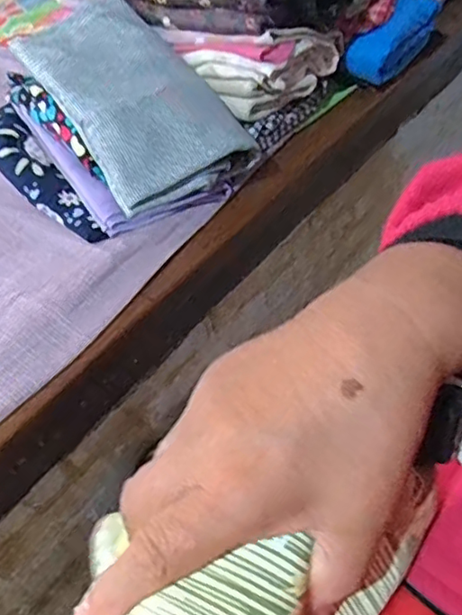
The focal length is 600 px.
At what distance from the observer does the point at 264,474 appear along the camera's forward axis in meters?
0.21

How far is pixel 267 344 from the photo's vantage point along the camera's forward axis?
0.25 m

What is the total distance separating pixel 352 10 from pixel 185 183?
35.8cm

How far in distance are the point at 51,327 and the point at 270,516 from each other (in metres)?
0.37

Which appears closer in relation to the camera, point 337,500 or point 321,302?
point 337,500

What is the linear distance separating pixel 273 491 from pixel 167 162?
1.487 feet

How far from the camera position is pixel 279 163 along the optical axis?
0.72 metres

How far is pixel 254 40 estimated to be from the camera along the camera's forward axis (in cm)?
65.8

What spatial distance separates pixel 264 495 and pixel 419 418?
63 mm

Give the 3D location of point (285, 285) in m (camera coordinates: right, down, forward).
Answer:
(0.084, -0.032, 0.906)

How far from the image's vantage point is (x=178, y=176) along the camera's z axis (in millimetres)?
595

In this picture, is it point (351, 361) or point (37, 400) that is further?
point (37, 400)

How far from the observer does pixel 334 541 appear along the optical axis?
0.705 feet

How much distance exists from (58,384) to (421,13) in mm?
727

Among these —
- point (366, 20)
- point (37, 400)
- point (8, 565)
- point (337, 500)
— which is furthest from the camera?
point (366, 20)

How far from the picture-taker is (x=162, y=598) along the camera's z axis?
0.707ft

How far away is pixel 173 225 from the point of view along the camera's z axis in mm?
619

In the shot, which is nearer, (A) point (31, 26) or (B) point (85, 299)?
(B) point (85, 299)

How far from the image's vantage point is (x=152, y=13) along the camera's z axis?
2.411ft

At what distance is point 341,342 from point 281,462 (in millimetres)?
50

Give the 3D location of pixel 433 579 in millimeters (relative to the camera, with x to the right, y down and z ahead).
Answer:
(91, 122, 262)

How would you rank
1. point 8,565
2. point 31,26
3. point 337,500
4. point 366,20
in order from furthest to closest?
point 31,26
point 366,20
point 8,565
point 337,500

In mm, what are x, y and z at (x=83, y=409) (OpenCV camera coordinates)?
(-140, 97, 566)
